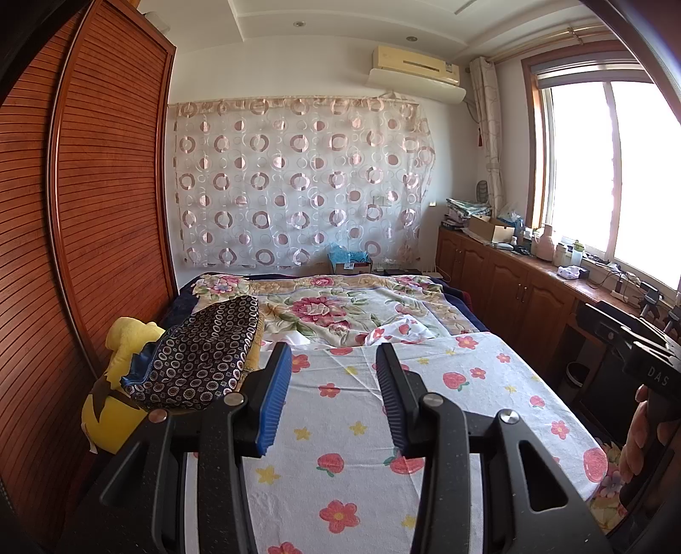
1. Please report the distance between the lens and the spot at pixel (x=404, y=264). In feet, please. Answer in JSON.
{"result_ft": 7.4}
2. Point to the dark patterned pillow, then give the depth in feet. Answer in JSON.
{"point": [200, 349], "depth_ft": 1.2}
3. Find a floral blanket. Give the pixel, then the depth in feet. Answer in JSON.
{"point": [340, 306], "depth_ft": 4.0}
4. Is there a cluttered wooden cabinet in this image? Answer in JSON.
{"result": true}
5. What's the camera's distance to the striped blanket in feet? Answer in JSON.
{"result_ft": null}
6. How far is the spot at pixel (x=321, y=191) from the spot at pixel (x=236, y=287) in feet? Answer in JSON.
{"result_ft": 3.5}
